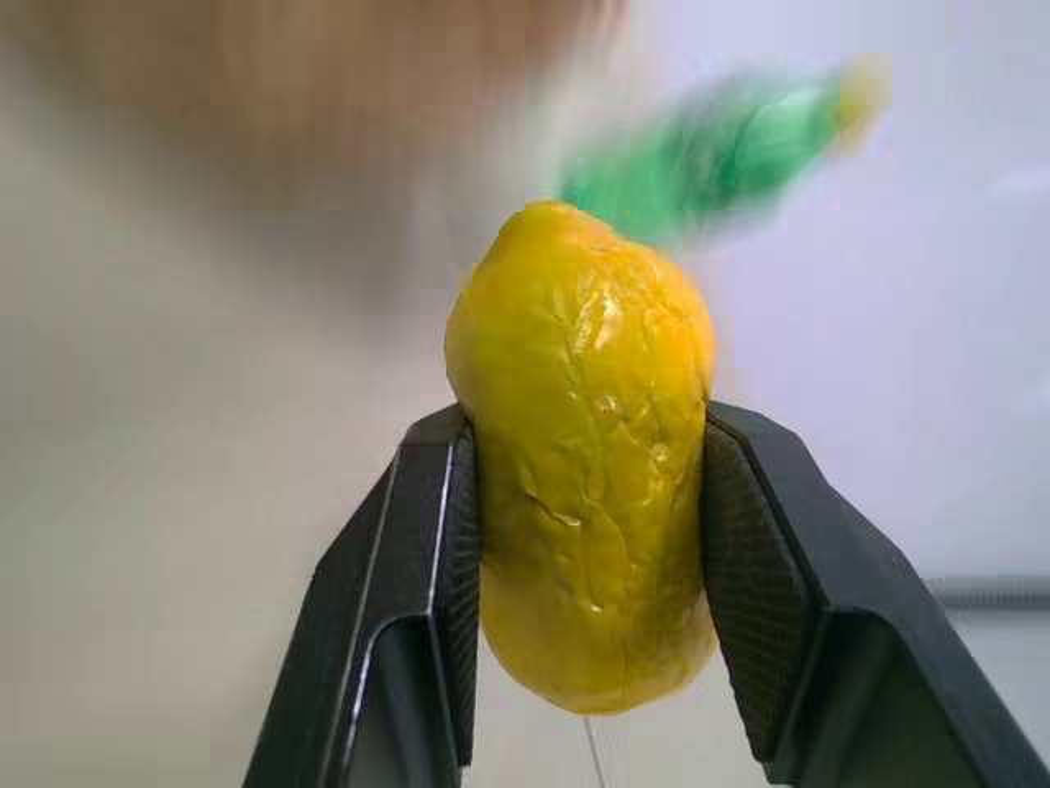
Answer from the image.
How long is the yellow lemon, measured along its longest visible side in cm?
6.9 cm
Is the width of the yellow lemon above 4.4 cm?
no
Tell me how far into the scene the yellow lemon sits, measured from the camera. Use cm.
7.7 cm
